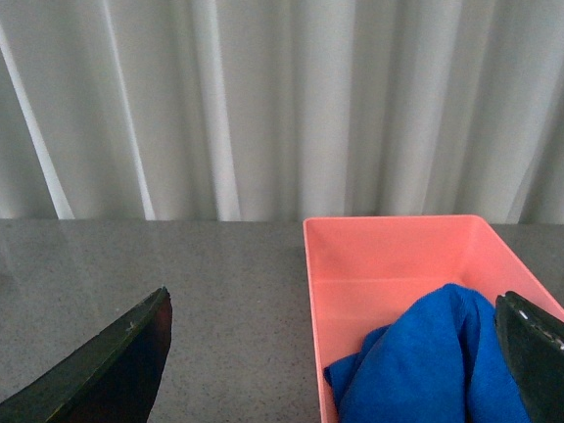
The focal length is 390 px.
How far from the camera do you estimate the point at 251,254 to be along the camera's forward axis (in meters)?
0.647

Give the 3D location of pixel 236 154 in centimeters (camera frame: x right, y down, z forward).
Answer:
(-7.7, -9.7, 66.8)

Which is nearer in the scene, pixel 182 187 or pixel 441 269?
pixel 441 269

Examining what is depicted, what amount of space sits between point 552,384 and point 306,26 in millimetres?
590

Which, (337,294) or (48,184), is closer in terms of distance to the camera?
(337,294)

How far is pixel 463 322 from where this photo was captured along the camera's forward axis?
380 mm

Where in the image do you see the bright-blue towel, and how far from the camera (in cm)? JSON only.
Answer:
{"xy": [427, 376], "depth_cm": 34.1}

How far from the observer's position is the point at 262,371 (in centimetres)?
44.1

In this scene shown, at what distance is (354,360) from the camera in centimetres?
41.4

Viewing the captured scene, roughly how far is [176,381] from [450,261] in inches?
15.78

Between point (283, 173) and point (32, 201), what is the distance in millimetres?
502

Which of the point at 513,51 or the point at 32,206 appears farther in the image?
the point at 32,206

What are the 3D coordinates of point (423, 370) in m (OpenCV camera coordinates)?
(0.128, 0.144, 0.344)

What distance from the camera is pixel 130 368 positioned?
80 millimetres

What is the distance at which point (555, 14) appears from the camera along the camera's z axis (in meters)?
0.522

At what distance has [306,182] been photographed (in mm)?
711

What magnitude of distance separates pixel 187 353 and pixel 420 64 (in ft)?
1.696

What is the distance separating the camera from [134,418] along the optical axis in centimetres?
8.4

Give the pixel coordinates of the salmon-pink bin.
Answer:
(393, 244)
